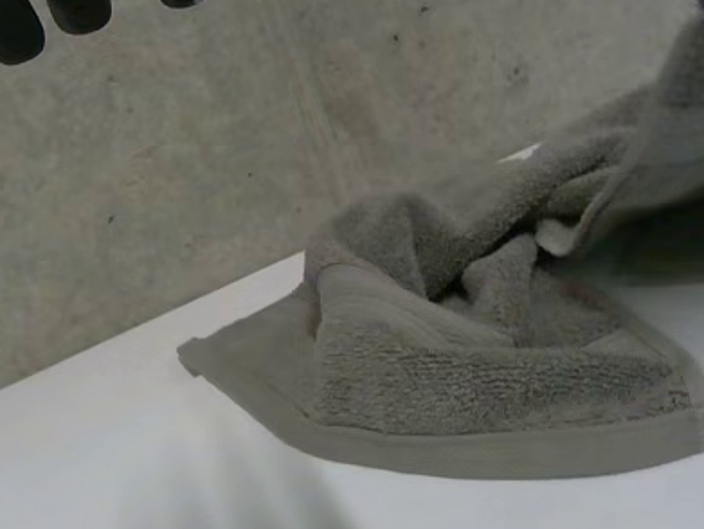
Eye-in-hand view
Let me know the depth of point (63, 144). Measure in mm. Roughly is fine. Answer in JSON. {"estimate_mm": 580}
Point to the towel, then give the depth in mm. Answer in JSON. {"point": [490, 360], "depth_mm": 321}
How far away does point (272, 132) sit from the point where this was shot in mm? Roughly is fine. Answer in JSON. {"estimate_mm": 643}
